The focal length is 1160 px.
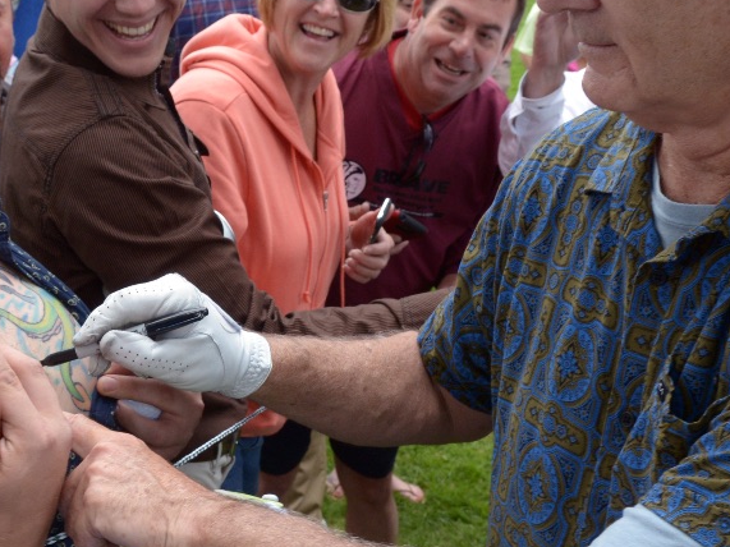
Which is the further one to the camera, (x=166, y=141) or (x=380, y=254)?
(x=380, y=254)

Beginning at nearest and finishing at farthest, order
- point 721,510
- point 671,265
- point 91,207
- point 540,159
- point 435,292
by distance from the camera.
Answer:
point 721,510, point 671,265, point 540,159, point 91,207, point 435,292

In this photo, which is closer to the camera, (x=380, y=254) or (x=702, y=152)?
(x=702, y=152)

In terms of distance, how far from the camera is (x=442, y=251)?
14.3 ft

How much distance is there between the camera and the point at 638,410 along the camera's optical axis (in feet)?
5.51

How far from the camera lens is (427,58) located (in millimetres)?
4229

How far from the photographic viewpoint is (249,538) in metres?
1.61

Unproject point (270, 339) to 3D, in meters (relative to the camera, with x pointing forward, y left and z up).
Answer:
(2.21, 0.18, -0.13)

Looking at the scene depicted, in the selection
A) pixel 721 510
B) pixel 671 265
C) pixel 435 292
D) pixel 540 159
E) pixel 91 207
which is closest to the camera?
pixel 721 510

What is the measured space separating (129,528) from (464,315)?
747mm

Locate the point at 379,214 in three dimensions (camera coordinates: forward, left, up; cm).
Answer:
(380, -4, 19)

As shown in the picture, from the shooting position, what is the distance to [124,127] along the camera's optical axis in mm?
2516

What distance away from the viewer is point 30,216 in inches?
101

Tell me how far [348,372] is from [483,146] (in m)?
2.30

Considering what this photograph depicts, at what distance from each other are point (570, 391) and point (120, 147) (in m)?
1.19

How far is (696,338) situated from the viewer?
1.60 m

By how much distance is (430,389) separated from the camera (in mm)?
2215

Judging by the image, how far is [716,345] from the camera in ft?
5.20

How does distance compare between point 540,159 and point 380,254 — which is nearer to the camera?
point 540,159

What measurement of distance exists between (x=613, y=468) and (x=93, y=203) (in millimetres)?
1283

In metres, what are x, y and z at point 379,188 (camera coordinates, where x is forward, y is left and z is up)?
(4.41, -0.05, 0.32)

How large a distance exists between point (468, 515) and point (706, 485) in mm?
3912

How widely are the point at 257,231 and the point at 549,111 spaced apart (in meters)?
1.42
